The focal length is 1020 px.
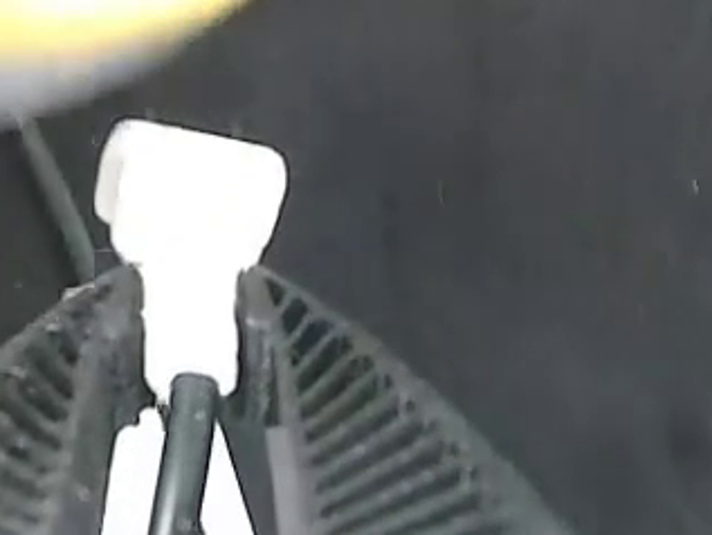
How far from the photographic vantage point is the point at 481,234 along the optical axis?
211 millimetres

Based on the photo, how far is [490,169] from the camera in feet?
0.696

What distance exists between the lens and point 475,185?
21.1cm

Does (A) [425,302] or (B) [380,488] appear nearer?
(B) [380,488]

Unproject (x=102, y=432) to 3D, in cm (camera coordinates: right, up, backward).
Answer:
(-2.6, -1.7, -10.4)

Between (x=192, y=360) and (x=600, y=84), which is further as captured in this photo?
(x=600, y=84)

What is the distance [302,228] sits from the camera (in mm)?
204

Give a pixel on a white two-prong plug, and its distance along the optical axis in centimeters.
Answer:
[189, 205], 11.9 centimeters

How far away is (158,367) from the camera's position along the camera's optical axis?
0.116 m

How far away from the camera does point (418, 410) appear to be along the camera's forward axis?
0.102 meters

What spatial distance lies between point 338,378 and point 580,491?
0.394 ft

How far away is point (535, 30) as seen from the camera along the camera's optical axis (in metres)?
0.215

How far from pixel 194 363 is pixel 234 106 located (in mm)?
95

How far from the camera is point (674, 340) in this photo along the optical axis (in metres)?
0.219

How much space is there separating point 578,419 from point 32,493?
14.7 centimetres

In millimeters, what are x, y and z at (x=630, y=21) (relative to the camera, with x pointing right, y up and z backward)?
(58, 52, -220)

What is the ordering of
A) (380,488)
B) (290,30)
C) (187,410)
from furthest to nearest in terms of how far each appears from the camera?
(290,30) > (187,410) > (380,488)

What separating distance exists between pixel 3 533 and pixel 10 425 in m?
0.013
